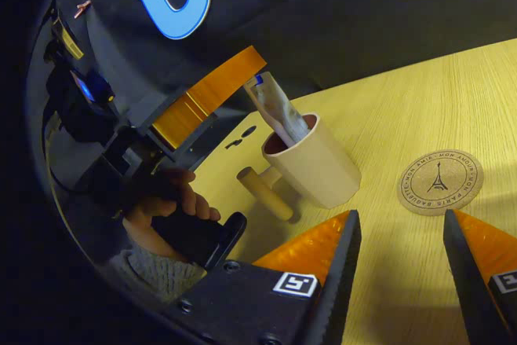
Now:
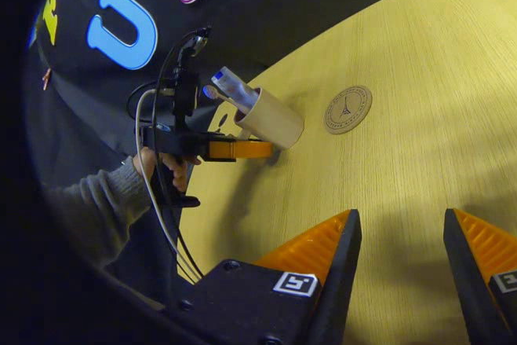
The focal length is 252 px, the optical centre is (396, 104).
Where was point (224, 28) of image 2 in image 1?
[288, 23]
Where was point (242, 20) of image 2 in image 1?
[313, 21]
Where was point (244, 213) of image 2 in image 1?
hidden
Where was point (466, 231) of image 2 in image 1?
on the gripper
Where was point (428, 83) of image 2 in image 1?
out of view
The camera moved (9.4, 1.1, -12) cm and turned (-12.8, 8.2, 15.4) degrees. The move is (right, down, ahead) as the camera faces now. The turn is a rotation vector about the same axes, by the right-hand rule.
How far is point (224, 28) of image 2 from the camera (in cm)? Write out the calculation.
Same point in image 1: (288, 23)
Lens distortion: too large to triangulate
Depth by eye ≈ 50.6 cm
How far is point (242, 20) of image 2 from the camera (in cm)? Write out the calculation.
Same point in image 1: (313, 21)
Lens distortion: too large to triangulate
Depth by eye ≈ 50.3 cm
